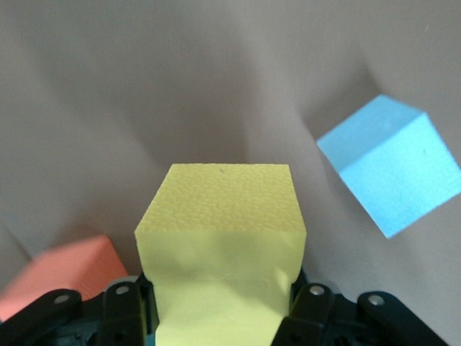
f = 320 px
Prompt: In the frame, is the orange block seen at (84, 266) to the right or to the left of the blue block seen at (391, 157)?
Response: left

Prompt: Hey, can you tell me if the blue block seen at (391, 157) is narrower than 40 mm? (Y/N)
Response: N.

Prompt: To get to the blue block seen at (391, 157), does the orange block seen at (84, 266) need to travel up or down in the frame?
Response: up

